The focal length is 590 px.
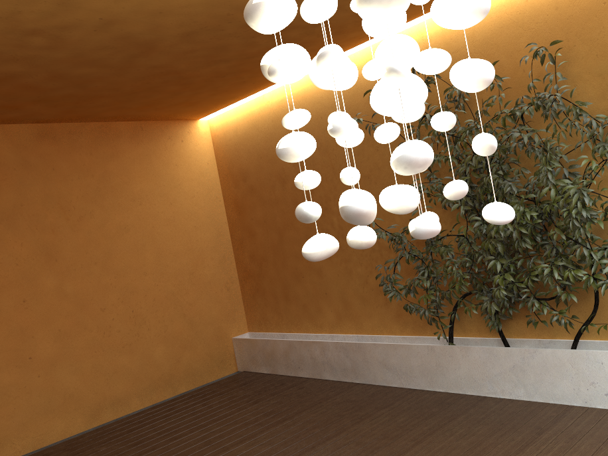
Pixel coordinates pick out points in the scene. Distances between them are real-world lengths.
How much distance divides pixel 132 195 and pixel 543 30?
4277mm

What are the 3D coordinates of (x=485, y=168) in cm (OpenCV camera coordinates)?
(132, -44, 428)

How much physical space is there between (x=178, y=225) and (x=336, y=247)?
5049 mm

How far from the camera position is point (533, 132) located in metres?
3.91

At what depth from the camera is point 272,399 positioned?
549cm

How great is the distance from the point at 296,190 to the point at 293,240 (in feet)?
1.81

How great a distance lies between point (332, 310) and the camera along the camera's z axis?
598 cm

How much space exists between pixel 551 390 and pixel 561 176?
151cm

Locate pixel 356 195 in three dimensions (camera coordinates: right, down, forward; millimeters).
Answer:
(129, -80, 1453)

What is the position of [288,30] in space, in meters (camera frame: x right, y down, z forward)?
(-0.11, -1.46, 4.34)

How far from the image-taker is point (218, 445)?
4.58m

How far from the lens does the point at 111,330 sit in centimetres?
598

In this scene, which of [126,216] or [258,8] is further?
[126,216]

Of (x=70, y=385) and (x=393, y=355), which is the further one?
(x=70, y=385)

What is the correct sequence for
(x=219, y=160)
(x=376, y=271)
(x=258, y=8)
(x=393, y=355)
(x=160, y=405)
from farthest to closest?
(x=219, y=160) → (x=160, y=405) → (x=376, y=271) → (x=393, y=355) → (x=258, y=8)

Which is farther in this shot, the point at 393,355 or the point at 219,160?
the point at 219,160

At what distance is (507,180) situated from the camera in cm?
415

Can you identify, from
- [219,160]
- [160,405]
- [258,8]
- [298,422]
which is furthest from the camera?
[219,160]

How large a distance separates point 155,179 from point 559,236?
4.22m

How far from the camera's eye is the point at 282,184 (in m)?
6.26

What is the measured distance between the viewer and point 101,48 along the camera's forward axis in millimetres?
4000

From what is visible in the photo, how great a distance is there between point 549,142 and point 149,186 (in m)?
4.20

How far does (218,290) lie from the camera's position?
6.88m
